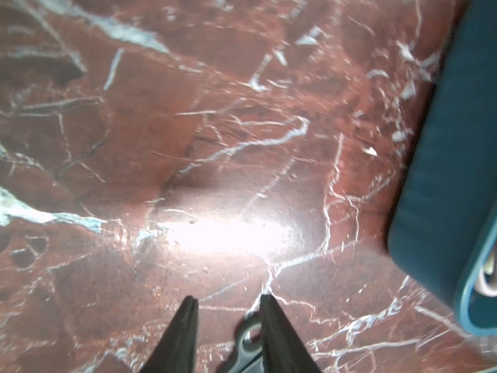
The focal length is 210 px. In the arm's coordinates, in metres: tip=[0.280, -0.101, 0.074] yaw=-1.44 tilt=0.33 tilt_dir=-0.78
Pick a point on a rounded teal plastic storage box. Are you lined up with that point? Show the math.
Rounded teal plastic storage box: pixel (468, 170)
Going straight down, the gripper lands at: (207, 238)
Gap right in the image ≈ 0.161 m
Gap up in the image ≈ 0.047 m
Image right, in the arm's axes = (cos(yaw), sin(yaw)) = (cos(-1.44), sin(-1.44)) = (0.130, -0.991)
Image up, in the arm's axes = (-sin(yaw), cos(yaw)) = (0.991, 0.130)
Move = gap right * image right + gap up * image up = 0.161 * (0.130, -0.991) + 0.047 * (0.991, 0.130) = (0.068, -0.153) m
New position = tip + move = (0.280, -0.101) + (0.068, -0.153) = (0.348, -0.254) m
Length of the move = sqrt(0.068^2 + (-0.153)^2) = 0.167 m
Lined up (within 0.02 m)? 0.167 >= 0.02, so no
